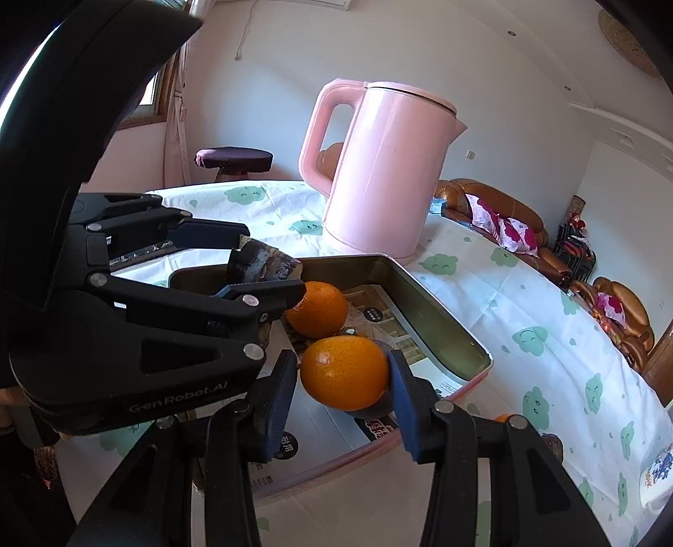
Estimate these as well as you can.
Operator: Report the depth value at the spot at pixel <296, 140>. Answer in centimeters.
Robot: 200.2 cm, roughly.
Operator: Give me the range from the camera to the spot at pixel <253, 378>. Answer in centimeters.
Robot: That's 7.8 cm.
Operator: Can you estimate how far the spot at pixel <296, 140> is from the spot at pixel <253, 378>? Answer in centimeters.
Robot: The distance is about 238.2 cm.
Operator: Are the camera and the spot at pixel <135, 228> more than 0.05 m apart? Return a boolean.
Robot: True
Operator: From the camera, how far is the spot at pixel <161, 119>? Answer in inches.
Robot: 50.3 in.
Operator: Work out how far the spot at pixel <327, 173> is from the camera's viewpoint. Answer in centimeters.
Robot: Its depth is about 165.8 cm.
